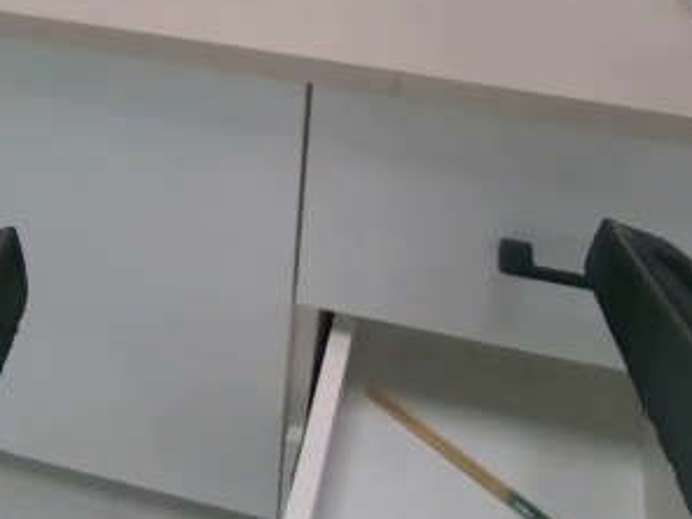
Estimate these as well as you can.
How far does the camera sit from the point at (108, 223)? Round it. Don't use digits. twenty-three inches
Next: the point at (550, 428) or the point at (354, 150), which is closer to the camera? the point at (354, 150)
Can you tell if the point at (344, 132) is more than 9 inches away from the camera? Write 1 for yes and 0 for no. 1
